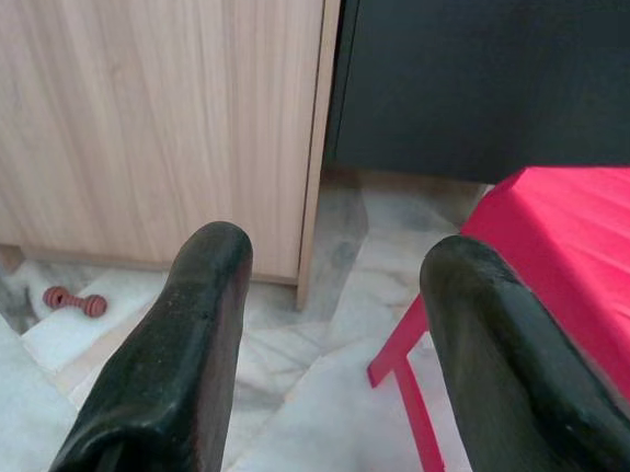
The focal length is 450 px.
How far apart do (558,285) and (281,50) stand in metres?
0.370

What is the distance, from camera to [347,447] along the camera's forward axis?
0.676 m

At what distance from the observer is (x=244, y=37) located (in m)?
0.498

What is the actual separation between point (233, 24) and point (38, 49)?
9.50 inches

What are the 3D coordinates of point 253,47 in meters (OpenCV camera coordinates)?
(-0.070, -0.213, 0.505)

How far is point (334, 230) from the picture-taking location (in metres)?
1.029

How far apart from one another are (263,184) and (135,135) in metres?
0.185

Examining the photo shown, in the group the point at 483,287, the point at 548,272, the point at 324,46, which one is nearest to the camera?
the point at 483,287

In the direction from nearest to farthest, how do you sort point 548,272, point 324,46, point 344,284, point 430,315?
point 430,315 < point 548,272 < point 324,46 < point 344,284

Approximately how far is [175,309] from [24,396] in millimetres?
780

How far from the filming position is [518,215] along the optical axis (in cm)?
40.9

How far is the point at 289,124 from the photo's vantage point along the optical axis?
571 millimetres

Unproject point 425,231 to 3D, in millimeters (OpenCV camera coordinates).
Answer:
(260, -9, 1060)

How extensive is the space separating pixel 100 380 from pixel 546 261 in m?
0.380

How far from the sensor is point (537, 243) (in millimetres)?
382

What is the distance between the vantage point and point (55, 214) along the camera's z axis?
0.714 m

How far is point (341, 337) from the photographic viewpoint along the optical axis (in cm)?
81.7

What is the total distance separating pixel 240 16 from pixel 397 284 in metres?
0.612

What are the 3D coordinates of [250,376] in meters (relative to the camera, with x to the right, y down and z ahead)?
(-0.109, 0.235, 0.743)

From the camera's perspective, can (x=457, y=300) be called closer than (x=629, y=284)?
Yes

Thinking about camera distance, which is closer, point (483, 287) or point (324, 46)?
point (483, 287)

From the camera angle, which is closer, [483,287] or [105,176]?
[483,287]

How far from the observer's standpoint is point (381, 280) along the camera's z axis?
0.929 m
